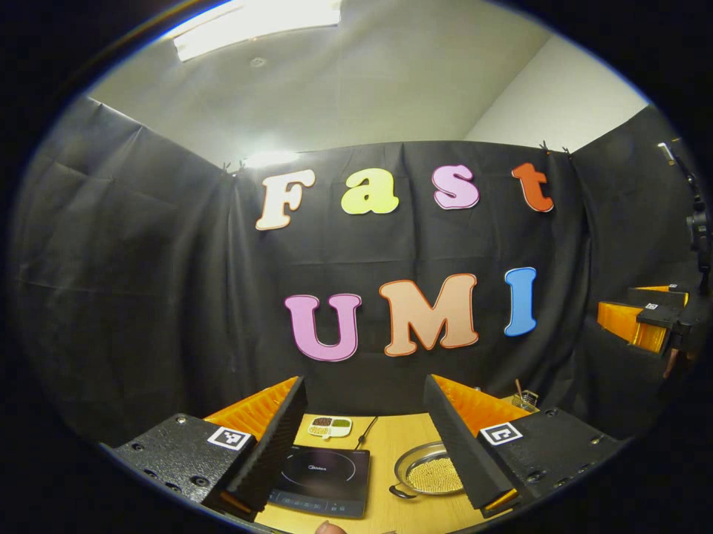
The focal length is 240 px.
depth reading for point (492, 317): 73.3 centimeters
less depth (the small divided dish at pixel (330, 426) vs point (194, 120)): the small divided dish at pixel (330, 426)
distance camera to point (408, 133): 148.1 centimeters
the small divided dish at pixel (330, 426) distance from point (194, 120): 262.2 centimeters
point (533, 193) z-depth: 74.0 centimeters
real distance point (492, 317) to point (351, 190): 74.7 centimeters
